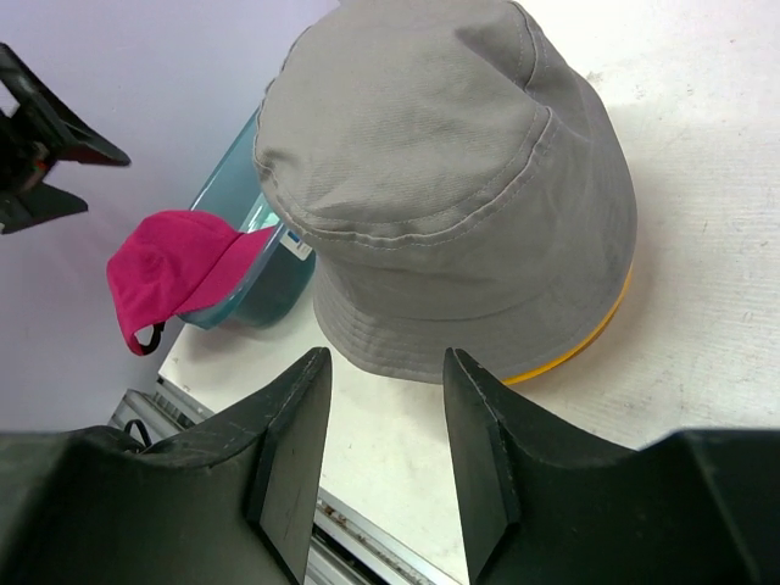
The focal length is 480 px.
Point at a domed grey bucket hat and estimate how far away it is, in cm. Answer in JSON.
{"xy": [452, 159], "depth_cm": 18.6}
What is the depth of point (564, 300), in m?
0.234
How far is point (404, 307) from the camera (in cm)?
24.6
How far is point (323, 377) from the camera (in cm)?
13.4
